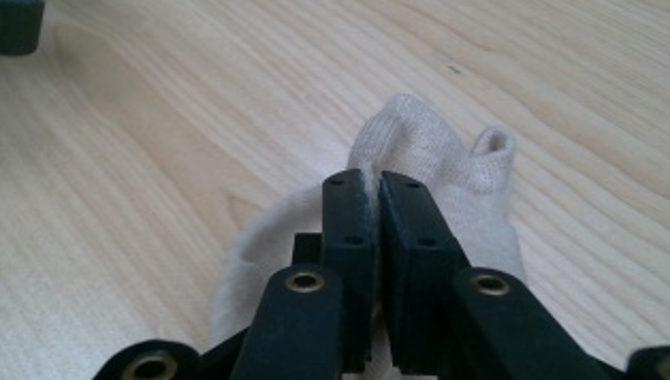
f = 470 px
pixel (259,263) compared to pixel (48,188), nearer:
pixel (259,263)
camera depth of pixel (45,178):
6.6 in
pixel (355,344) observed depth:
3.1 in
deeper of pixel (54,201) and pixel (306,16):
pixel (306,16)
